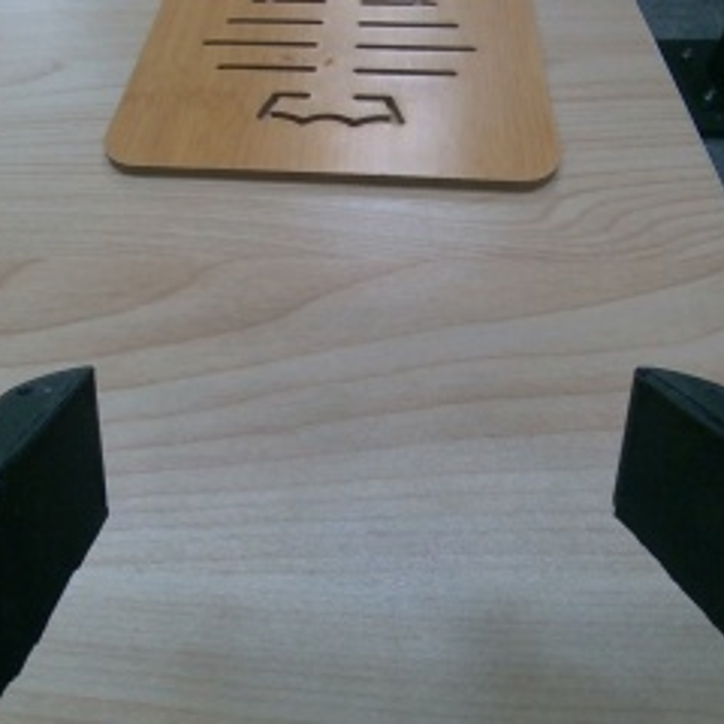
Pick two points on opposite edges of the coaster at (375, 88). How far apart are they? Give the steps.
True span ≈ 13.9 cm
Edge pixels: (128, 92), (547, 92)
Span in the image = 547 − 128 = 419 px
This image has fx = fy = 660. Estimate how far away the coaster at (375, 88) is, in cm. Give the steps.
Distance = focal length × true span / span in the image = 660 × 13.9 / 419 = 21.9 cm
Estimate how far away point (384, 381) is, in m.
0.16
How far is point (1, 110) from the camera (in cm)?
22.4
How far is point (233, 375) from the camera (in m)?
0.16
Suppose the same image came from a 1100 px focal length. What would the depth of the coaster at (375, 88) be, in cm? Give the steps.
Distance = focal length × true span / span in the image = 1100 × 13.9 / 419 = 36.5 cm
